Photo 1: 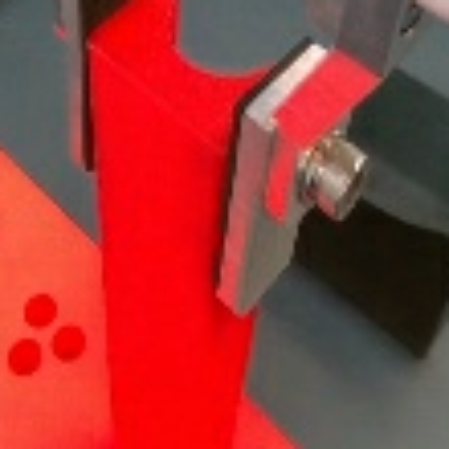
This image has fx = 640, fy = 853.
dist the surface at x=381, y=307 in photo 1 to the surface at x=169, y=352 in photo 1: 20.7 centimeters
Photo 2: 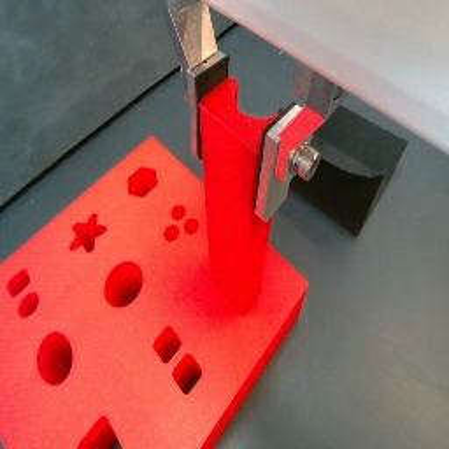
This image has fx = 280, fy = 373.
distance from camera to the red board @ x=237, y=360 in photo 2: 20.7 centimeters
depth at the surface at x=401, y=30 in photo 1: 10.1 centimeters
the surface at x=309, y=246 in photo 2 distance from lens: 30.3 centimeters
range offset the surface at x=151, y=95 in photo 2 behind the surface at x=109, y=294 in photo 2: 21.1 centimeters
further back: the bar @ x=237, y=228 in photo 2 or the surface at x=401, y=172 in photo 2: The surface at x=401, y=172 in photo 2
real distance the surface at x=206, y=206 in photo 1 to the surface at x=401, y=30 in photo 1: 4.2 centimeters
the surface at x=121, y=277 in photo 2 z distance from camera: 26.4 centimeters
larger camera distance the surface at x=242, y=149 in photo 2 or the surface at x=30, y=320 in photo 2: The surface at x=30, y=320 in photo 2
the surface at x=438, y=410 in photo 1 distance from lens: 32.6 centimeters
